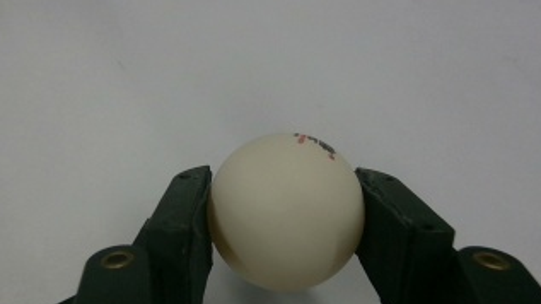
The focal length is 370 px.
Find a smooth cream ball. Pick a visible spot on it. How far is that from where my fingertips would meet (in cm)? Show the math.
Where the fingertips would meet: pixel (281, 197), depth: about 11.2 cm
Smooth cream ball: pixel (285, 212), depth: about 6.8 cm
Forward = object depth - fingertip depth = 6.8 - 11.2 = -4.4 cm
Right of the fingertips: about -0.3 cm
Down from the fingertips: about 0.0 cm
Straight-line distance = sqrt(forward^2 + right^2 + down^2) = sqrt((-4.4)^2 + (-0.3)^2 + 0.0^2) = 4.4 cm
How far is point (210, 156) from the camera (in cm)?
14.8
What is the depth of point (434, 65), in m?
0.179
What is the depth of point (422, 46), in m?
0.184
